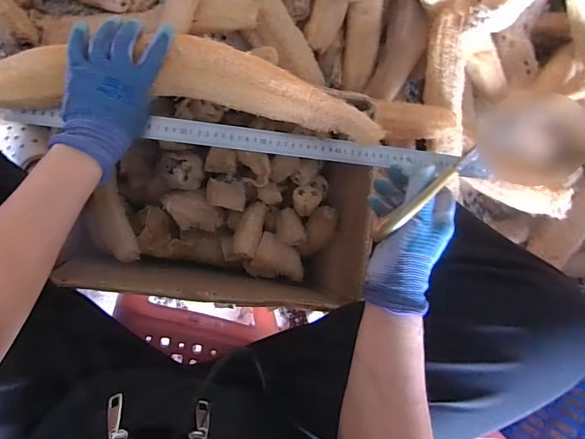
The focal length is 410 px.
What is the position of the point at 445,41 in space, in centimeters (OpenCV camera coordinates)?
(25.7, -30.5, 68.8)

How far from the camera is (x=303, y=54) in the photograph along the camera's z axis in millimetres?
730

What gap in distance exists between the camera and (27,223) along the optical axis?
13.05 inches

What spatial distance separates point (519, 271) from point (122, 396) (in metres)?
0.387

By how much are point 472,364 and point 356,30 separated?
23.92 inches

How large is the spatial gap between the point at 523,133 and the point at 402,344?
29.86 inches

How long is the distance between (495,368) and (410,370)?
0.290ft

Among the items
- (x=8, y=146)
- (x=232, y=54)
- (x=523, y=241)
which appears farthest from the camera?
(x=523, y=241)

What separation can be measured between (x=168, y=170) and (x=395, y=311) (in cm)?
36.0

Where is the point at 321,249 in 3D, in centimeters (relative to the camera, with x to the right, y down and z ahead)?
(4.1, 4.3, 64.1)

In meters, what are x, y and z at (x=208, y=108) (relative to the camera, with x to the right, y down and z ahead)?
(-0.125, -0.164, 0.570)

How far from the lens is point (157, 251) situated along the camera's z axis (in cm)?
58.0

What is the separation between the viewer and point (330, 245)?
622 millimetres

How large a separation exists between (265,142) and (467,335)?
301mm

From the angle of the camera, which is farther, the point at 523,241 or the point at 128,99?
the point at 523,241

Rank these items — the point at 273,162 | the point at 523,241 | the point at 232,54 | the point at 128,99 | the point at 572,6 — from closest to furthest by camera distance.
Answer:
the point at 128,99, the point at 232,54, the point at 273,162, the point at 572,6, the point at 523,241

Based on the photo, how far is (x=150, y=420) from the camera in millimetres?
315

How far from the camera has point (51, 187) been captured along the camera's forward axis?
34.1 centimetres

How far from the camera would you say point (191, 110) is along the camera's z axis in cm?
57.7

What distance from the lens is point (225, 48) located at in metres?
0.421

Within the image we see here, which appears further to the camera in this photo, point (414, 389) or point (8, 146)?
point (8, 146)

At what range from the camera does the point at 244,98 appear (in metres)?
0.437

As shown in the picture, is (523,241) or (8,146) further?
(523,241)
